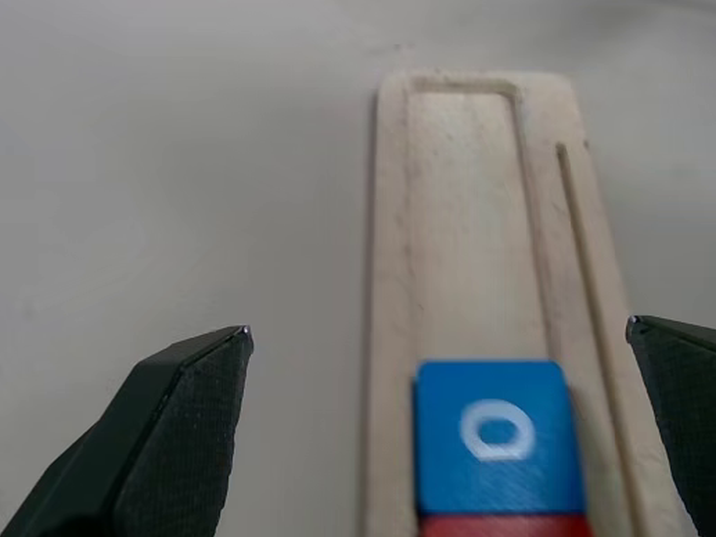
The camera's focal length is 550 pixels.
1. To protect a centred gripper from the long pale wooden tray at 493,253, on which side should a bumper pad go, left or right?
right
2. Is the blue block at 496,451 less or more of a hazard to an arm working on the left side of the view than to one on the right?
less
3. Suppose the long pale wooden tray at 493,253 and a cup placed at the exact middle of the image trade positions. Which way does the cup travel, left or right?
right
